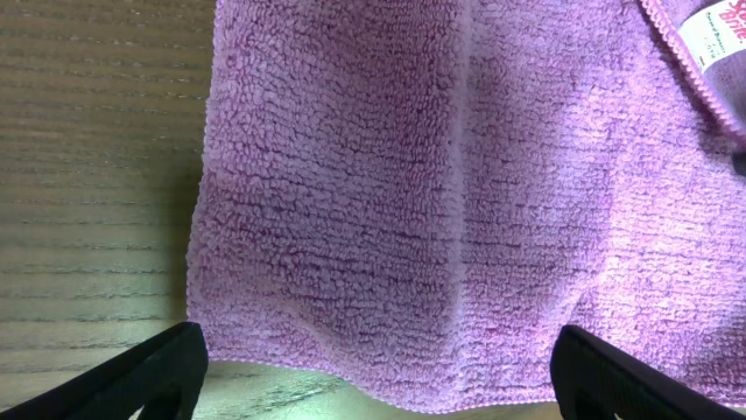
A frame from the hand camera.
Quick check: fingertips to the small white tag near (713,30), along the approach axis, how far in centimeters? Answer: 9.5 centimetres
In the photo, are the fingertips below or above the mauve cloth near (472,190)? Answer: below
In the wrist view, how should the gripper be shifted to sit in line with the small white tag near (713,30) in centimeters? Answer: right 13.5 centimetres, up 7.1 centimetres
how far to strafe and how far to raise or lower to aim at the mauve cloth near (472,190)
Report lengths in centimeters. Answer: right 3.4 centimetres, up 2.1 centimetres
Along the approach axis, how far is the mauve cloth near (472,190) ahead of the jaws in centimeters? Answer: 5.1 centimetres
